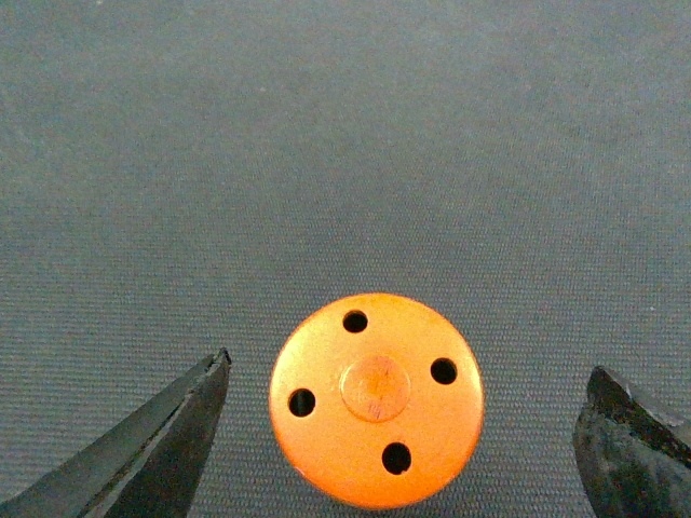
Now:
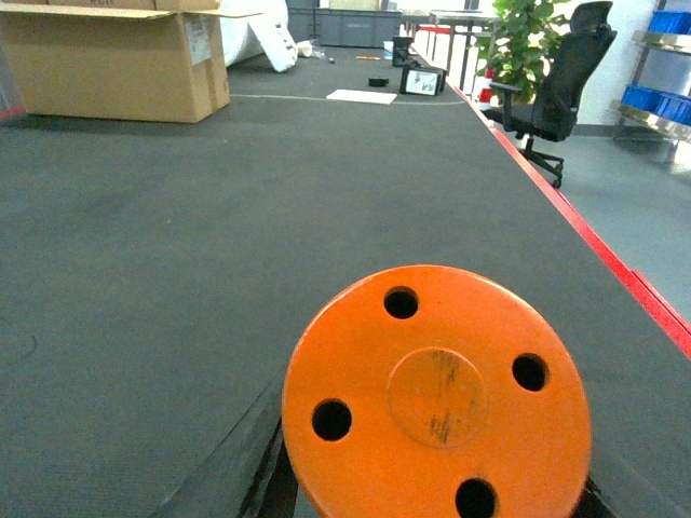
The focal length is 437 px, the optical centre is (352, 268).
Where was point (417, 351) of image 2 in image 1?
moved
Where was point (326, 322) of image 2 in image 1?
moved
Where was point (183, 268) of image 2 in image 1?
[140, 96]
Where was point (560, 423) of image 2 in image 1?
moved
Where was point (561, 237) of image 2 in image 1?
out of view
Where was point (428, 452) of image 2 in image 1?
moved
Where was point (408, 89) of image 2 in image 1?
out of view
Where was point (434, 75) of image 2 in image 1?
out of view
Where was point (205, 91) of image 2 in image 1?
out of view
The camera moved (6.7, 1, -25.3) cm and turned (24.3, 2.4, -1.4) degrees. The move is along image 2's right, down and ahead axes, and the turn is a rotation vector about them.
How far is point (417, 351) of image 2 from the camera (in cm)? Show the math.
Match in image 1: it moved, so can't triangulate
Depth ≈ 6.7 cm
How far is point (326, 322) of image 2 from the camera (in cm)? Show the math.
Match in image 1: it moved, so can't triangulate
Depth ≈ 6.9 cm
